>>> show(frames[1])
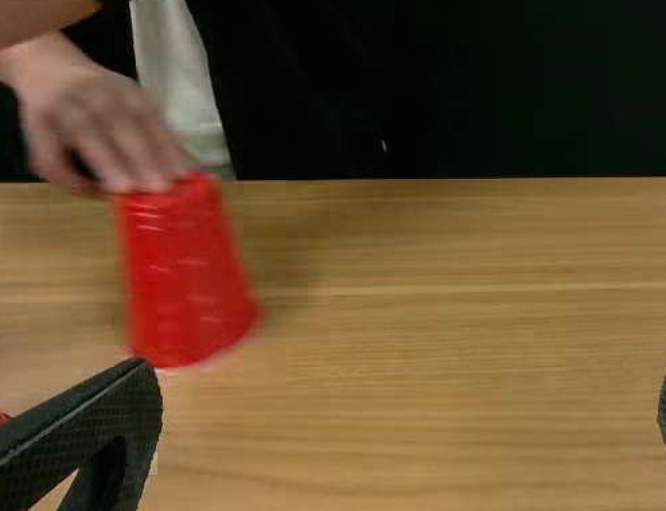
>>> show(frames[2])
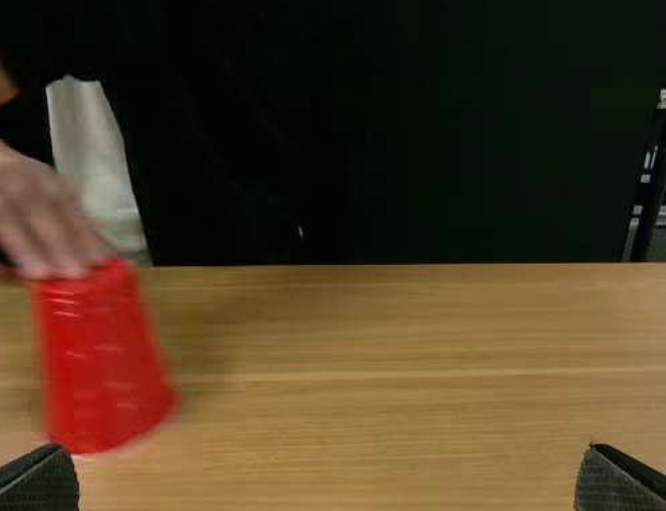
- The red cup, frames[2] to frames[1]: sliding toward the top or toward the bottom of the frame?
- Toward the top.
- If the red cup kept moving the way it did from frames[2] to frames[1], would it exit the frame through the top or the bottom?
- The top.
